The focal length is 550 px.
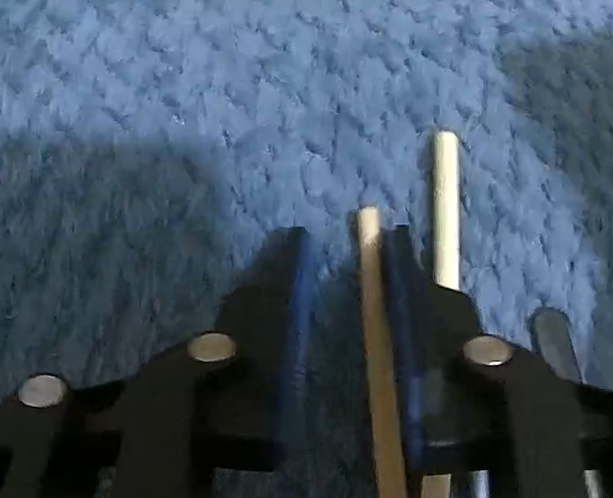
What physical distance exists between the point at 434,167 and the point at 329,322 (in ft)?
0.15

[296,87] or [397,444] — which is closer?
[397,444]

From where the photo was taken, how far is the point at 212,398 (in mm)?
76

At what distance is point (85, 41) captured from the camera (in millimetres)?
144

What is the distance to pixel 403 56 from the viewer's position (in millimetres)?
148

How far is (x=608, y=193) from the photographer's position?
0.453 feet

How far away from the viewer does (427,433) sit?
0.07 m

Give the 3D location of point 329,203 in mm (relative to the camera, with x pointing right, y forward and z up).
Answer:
(6, 134, 11)

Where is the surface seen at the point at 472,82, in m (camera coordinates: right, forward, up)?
(0.047, 0.146, 0.046)

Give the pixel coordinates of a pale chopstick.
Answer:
[374,328]

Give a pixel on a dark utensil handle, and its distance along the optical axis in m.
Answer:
(554,335), 0.125 m

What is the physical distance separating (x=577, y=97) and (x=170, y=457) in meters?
0.15

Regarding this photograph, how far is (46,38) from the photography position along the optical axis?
0.14 m

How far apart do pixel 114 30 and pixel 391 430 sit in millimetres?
129

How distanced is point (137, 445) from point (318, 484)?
63 mm

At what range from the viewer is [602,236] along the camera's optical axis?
0.14 m

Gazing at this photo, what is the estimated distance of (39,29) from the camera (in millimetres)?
144

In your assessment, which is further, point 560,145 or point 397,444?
point 560,145
